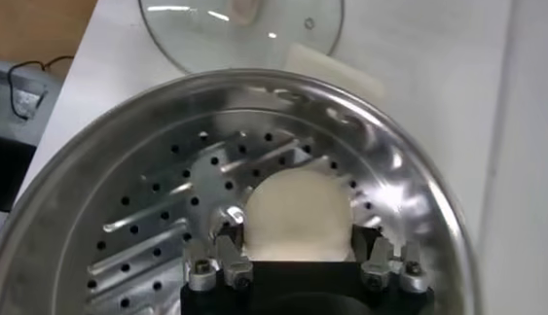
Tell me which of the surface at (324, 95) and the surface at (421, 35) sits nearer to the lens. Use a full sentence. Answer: Of the surface at (421, 35) and the surface at (324, 95), the one nearer the lens is the surface at (324, 95).
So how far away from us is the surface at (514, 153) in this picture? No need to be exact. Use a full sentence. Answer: The z-distance from the camera to the surface at (514, 153) is 18 inches.
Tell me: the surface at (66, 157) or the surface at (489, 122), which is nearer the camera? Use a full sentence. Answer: Looking at the surface at (66, 157) and the surface at (489, 122), the camera sits closer to the surface at (66, 157).
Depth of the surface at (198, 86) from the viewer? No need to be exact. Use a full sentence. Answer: The surface at (198, 86) lies at roughly 8 inches from the camera.
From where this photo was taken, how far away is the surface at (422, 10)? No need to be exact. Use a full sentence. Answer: From the lens, the surface at (422, 10) is about 20 inches away.
